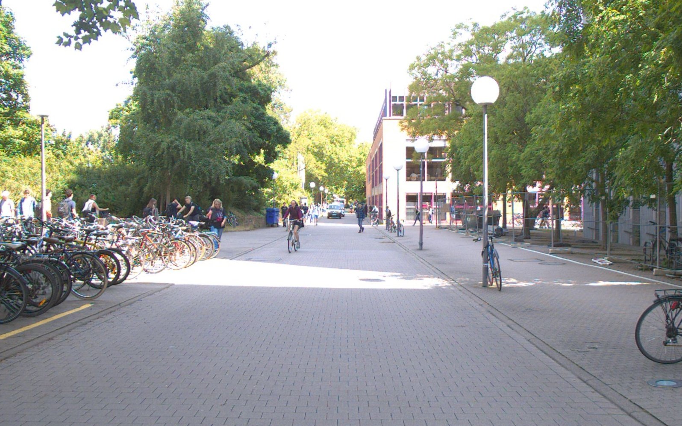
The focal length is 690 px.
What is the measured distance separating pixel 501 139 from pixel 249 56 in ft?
57.4

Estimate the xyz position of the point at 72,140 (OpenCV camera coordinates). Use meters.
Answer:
(-17.72, -4.58, 46.27)

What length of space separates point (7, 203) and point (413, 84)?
108 ft

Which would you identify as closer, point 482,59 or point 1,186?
point 1,186

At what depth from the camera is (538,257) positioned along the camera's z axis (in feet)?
68.3

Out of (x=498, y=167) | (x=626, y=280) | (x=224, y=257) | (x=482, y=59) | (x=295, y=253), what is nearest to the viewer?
(x=626, y=280)

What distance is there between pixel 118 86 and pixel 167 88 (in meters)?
2.60

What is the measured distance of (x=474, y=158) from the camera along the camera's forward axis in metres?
31.1

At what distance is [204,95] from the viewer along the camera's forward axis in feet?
118

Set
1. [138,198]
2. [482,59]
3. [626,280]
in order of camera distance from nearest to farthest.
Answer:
[626,280] < [138,198] < [482,59]

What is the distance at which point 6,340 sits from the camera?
790 centimetres

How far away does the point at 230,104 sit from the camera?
151 ft

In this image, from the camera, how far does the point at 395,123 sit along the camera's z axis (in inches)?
2452

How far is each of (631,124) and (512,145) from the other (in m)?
13.9

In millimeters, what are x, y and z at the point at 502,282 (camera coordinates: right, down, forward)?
(3197, 1302, 13529)

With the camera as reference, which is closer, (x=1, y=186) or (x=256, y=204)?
(x=1, y=186)

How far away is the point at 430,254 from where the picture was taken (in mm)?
23149

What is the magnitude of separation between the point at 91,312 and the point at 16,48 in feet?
112

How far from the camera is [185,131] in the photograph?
3343 centimetres

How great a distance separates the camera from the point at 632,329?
28.2 feet

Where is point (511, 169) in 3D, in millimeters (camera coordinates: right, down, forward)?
(6771, -1648, 27103)

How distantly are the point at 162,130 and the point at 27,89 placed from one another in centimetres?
1116
